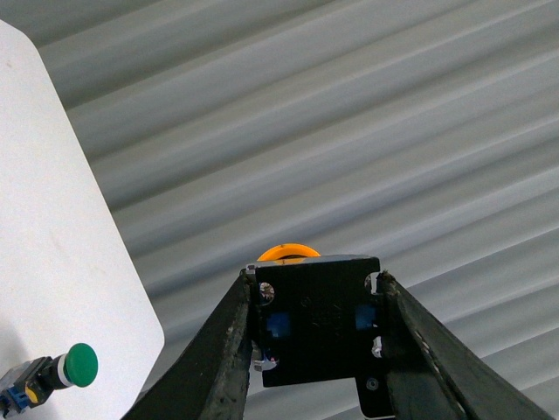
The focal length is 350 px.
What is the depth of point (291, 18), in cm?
82.8
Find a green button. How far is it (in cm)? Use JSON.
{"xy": [68, 367], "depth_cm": 30.8}
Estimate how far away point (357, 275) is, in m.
0.09
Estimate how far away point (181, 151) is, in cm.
84.5
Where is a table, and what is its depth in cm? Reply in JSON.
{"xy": [52, 220], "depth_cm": 50.4}
